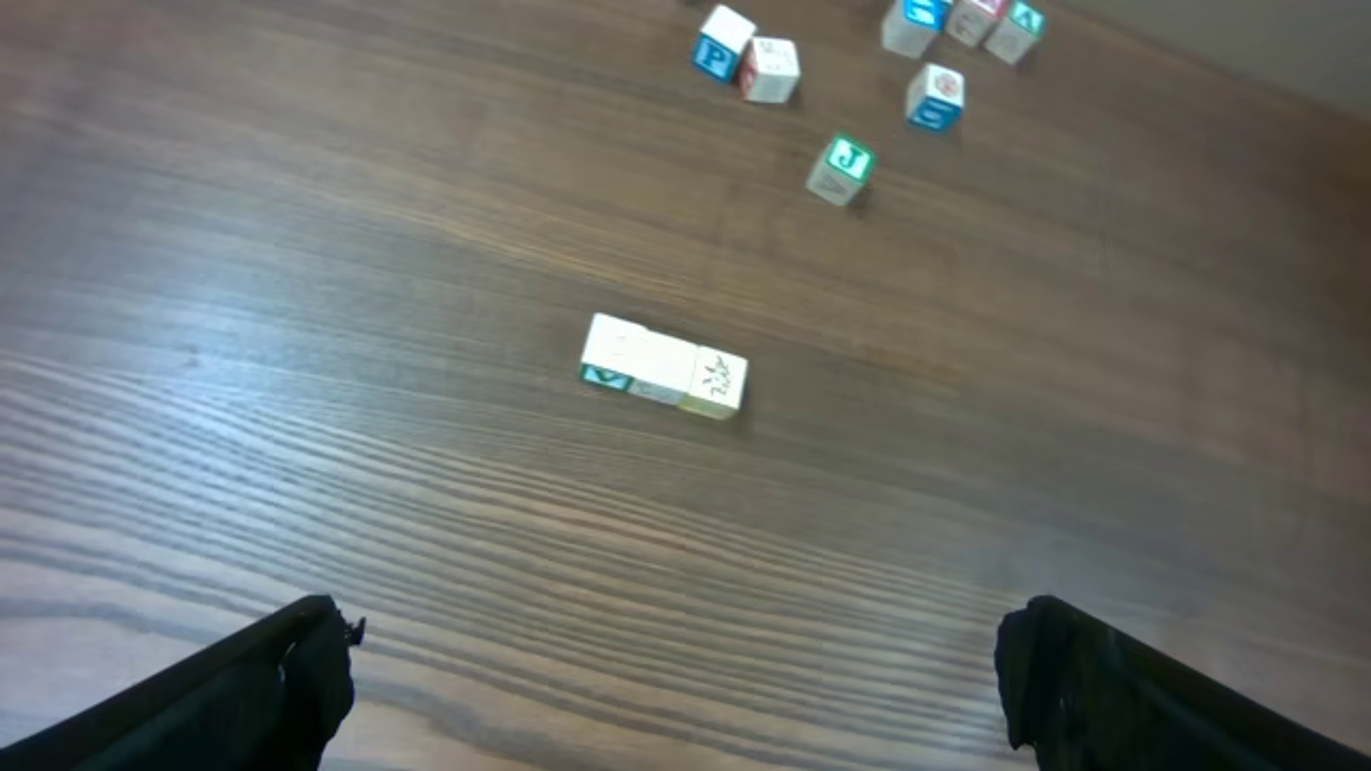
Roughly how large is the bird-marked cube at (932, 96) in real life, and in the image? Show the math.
Actual size ≈ 4.2 cm
Edge pixels: (908, 89), (963, 107)
Size in pixels = √((963 − 908)² + (107 − 89)²) = 58 px
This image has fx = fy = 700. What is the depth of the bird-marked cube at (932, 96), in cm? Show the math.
Depth = focal length × actual size ÷ size in pixels = 700 × 4.2 ÷ 58 = 50.7 cm
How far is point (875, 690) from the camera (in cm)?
38.9
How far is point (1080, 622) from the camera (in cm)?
8.3
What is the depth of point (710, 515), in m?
0.395
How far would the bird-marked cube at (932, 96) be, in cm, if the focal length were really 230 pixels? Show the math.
Depth = focal length × actual size ÷ size in pixels = 230 × 4.2 ÷ 58 = 16.7 cm
